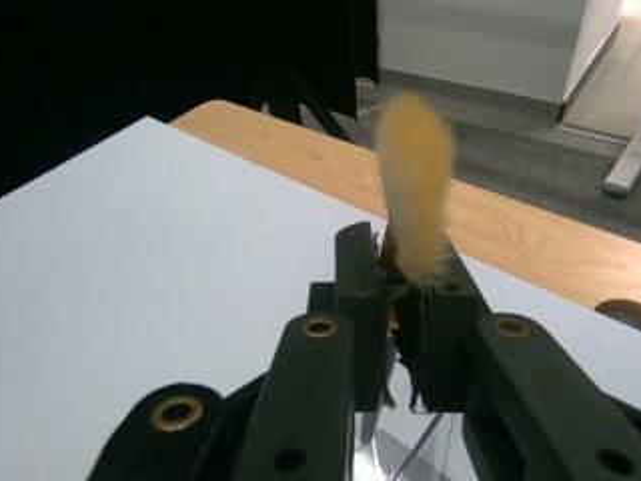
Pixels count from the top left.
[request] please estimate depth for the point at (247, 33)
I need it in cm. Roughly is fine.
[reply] 130
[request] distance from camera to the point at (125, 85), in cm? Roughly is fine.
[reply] 103
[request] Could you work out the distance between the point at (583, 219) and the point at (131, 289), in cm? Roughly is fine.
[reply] 126
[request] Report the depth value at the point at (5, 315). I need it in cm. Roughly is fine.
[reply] 35
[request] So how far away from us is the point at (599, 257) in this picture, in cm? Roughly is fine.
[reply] 32
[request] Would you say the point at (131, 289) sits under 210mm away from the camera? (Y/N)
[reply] N
